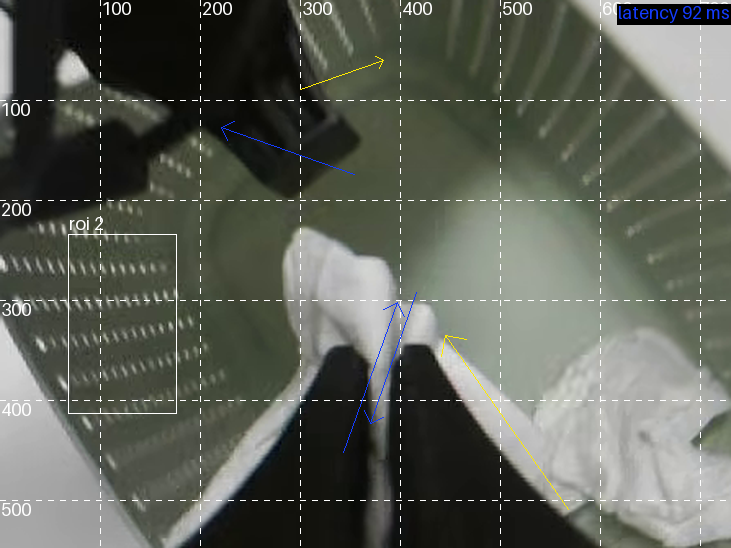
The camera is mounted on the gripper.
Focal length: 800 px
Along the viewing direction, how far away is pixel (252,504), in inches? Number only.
3.2
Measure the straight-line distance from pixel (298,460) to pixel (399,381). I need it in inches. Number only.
0.9
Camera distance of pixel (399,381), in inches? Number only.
4.2
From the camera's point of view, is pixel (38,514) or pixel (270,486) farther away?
pixel (38,514)
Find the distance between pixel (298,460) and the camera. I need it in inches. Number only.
3.5
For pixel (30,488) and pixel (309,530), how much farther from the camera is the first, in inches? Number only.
8.8
